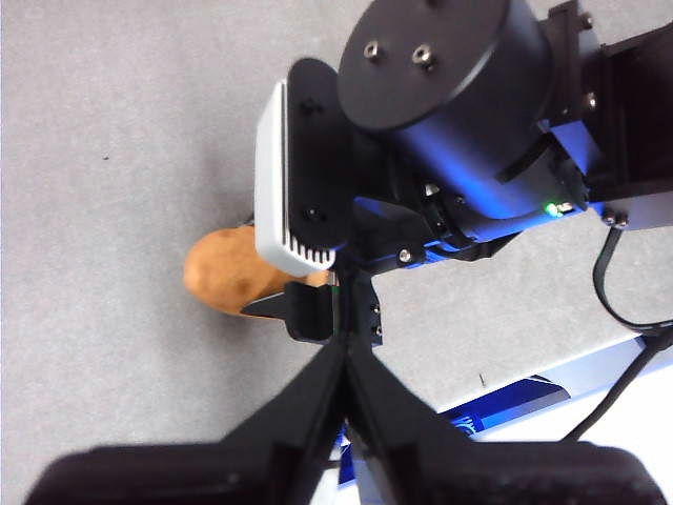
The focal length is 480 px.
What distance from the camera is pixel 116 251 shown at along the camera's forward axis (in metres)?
0.352

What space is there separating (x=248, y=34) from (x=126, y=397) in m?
0.305

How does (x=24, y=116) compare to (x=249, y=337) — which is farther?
(x=24, y=116)

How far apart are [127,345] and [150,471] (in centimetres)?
31.2

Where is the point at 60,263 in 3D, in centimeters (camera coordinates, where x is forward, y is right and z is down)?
(34.6, -20.4, 0.7)

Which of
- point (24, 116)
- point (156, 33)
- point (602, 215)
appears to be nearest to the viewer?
point (602, 215)

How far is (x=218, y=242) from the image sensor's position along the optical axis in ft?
1.002

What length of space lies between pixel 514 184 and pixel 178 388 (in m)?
0.271

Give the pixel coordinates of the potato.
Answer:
(222, 276)

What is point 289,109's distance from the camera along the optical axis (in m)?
0.161

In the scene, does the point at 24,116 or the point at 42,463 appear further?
the point at 24,116

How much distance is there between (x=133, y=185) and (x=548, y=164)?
31.3cm

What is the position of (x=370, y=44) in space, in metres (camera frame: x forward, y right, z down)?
(0.144, 0.008, -0.063)

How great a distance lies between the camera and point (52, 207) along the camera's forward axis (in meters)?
0.356

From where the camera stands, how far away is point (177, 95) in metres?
0.389

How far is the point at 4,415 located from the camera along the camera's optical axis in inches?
12.47

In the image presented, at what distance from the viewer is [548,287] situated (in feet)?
1.229

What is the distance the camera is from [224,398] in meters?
0.332
